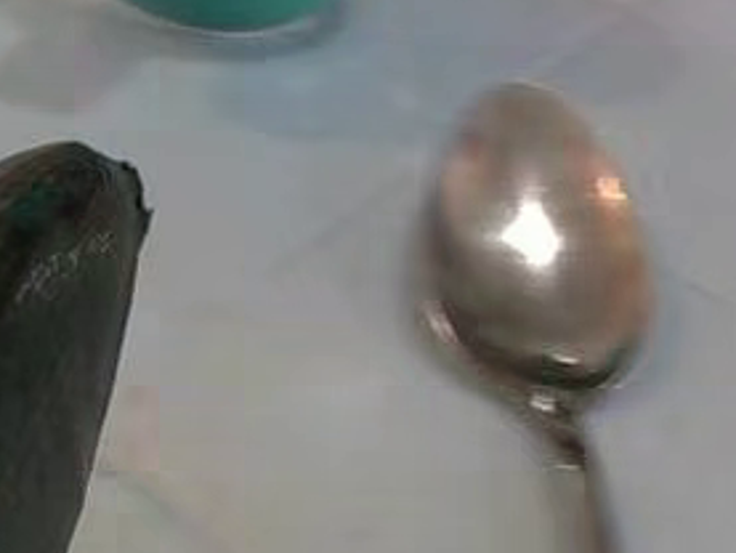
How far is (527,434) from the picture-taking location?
0.549 feet

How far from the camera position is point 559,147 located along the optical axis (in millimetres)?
188

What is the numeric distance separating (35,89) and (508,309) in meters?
0.11

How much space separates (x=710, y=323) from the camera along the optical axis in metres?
0.20

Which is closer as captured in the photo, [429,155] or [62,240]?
[62,240]

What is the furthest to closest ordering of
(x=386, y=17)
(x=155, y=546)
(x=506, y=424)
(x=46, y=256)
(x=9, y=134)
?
1. (x=386, y=17)
2. (x=9, y=134)
3. (x=506, y=424)
4. (x=155, y=546)
5. (x=46, y=256)

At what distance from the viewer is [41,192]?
3.27 inches

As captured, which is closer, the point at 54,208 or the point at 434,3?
the point at 54,208

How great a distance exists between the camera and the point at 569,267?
0.17 meters

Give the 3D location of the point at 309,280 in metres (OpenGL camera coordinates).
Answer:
(-0.010, 0.000, -0.188)

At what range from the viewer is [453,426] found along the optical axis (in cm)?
16.6

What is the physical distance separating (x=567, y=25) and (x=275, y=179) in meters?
0.12

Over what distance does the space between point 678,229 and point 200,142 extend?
0.328 feet

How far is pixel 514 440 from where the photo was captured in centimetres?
16.6

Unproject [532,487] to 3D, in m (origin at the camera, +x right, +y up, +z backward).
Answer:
(0.024, -0.030, -0.159)

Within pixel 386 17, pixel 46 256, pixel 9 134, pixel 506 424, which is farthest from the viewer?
pixel 386 17

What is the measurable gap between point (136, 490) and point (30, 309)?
0.08 m

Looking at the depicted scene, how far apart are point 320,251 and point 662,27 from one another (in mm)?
163

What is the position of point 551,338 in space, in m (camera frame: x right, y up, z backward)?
(0.029, -0.009, -0.170)

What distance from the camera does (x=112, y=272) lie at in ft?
0.31

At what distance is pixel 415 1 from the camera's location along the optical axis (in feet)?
0.95

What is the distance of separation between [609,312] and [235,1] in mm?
118

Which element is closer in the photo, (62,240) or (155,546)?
(62,240)
